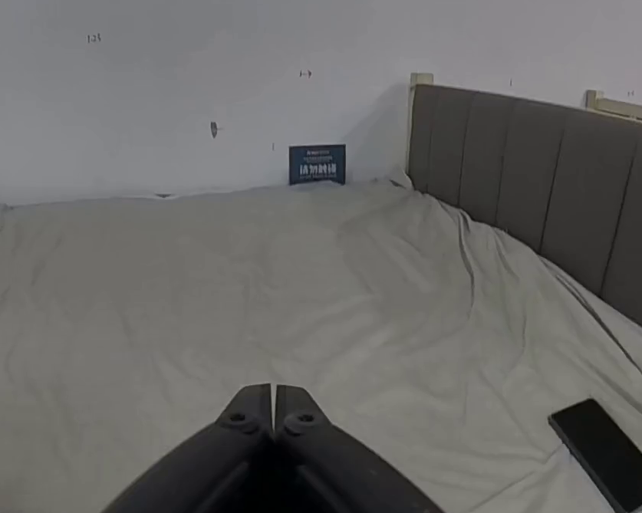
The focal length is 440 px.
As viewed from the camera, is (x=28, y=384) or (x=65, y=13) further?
(x=65, y=13)

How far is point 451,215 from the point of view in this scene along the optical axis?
0.94 metres

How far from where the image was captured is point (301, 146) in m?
1.27

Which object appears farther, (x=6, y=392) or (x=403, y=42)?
(x=403, y=42)

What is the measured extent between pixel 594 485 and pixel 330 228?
0.70 metres

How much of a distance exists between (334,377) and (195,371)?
0.554 ft

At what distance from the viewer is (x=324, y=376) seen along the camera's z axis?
515 mm

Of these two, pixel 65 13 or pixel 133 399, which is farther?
pixel 65 13

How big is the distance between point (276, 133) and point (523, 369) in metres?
0.96

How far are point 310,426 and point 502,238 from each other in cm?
77.9

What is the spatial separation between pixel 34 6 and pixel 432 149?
1.19 m

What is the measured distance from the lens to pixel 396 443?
0.43 metres

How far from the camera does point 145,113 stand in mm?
1111

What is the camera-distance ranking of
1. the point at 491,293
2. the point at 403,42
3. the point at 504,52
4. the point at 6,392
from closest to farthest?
the point at 6,392
the point at 491,293
the point at 403,42
the point at 504,52

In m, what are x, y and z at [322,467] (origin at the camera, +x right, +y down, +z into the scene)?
(0.001, 0.040, 0.076)

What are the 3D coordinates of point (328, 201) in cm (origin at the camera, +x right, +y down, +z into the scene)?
(2.0, -14.1, 111.5)

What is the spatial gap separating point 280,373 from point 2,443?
0.33 m

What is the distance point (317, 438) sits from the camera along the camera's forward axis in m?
0.09

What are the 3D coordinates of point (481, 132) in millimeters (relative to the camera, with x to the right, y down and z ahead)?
(348, -257, 869)

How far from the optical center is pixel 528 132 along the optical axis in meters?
0.72

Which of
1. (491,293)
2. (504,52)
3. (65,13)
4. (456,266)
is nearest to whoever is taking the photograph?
(491,293)

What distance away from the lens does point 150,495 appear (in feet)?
0.21

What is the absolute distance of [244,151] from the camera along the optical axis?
4.033 ft
